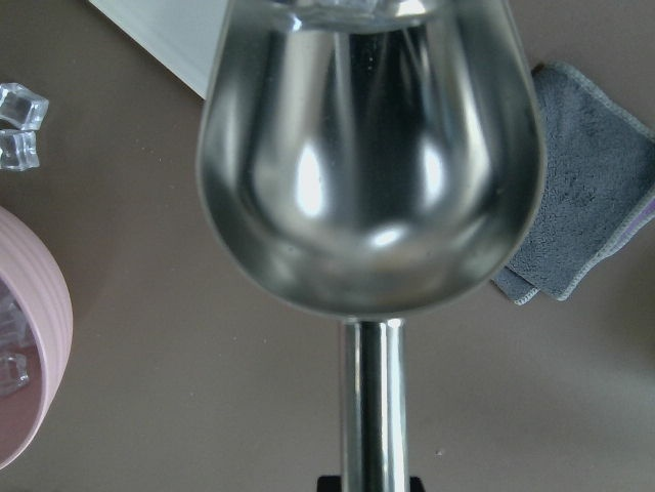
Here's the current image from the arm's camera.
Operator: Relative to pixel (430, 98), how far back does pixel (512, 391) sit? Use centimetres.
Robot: 22.5
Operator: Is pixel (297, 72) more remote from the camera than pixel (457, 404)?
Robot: No
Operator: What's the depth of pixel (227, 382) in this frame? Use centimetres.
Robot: 37.8
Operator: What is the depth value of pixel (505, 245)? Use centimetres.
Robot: 16.7
